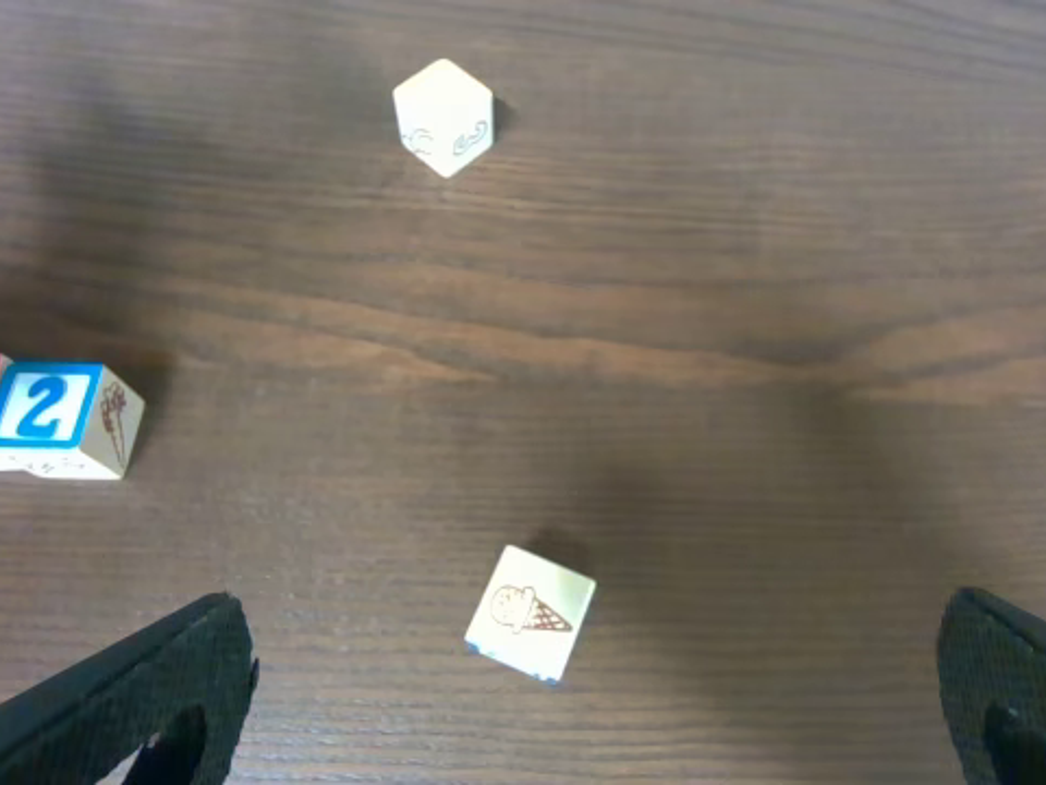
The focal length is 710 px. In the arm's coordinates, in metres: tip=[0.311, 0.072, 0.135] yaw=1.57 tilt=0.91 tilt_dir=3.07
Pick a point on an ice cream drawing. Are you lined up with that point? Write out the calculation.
Ice cream drawing: pixel (519, 611)
Where the gripper would land if lowered vertically: (547, 711)
Gap right in the image ≈ -0.010 m
Gap up in the image ≈ 0.025 m
Image right, in the arm's axes = (cos(yaw), sin(yaw)) = (cos(1.57), sin(1.57)) = (0.001, 1.000)
Image up, in the arm's axes = (-sin(yaw), cos(yaw)) = (-1.000, 0.001)
Move = gap right × image right + gap up × image up = -0.010 × (0.001, 1.000) + 0.025 × (-1.000, 0.001) = (-0.025, -0.010) m
Target = tip + move = (0.311, 0.072) + (-0.025, -0.010) = (0.286, 0.062) m
Length of the move = √((-0.025)² + (-0.010)²) = 0.027 m
Lined up (within 0.02 m)? 0.027 ≥ 0.02, so no
